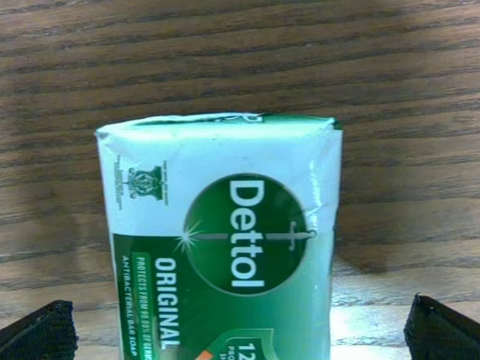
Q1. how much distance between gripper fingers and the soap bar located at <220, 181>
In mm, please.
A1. about 42 mm

